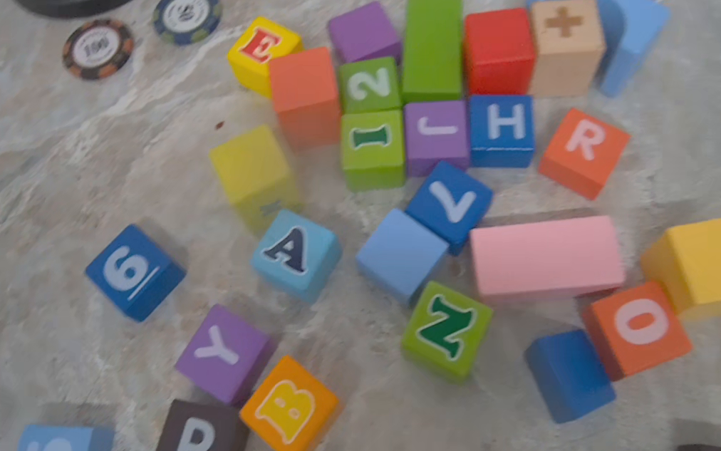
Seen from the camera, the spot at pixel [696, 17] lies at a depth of 26.1 centimeters.
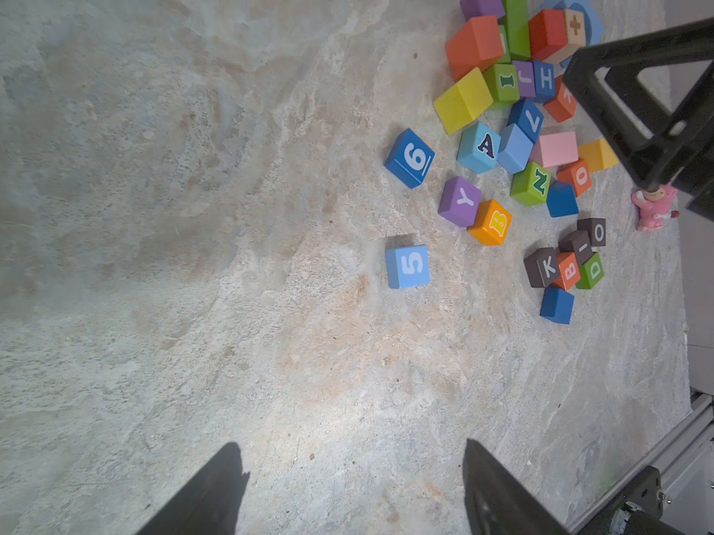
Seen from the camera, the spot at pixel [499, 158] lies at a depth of 28.7 centimeters.
